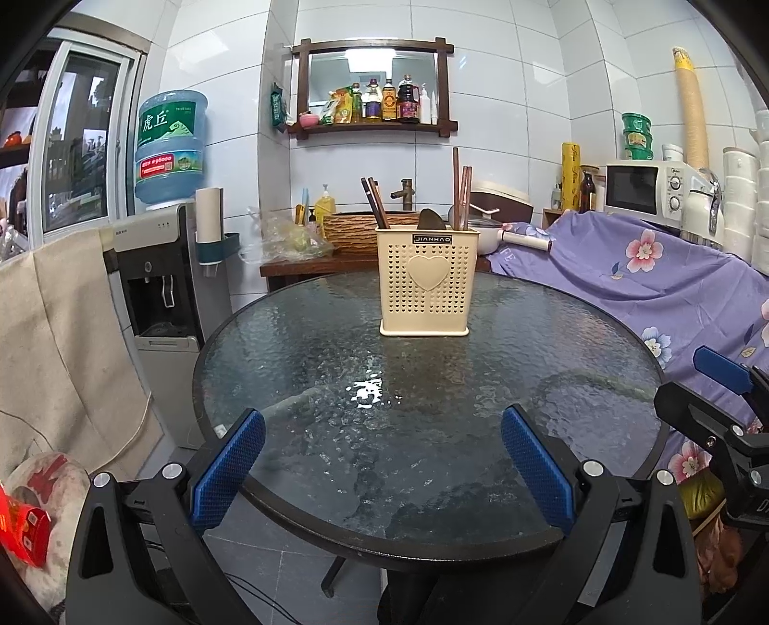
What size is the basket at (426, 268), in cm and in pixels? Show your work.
Real size ≈ 12.9 cm
Edge pixels: (380, 280), (472, 283)
Size in pixels = √((472 − 380)² + (283 − 280)²) = 92 px
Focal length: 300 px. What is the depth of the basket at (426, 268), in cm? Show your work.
Depth = focal length × real size / size in pixels = 300 × 12.9 / 92 = 42.1 cm
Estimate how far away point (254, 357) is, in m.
0.384
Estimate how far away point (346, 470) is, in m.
0.218
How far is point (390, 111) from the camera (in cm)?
104.8
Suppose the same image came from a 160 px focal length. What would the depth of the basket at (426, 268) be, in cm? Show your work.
Depth = focal length × real size / size in pixels = 160 × 12.9 / 92 = 22.4 cm
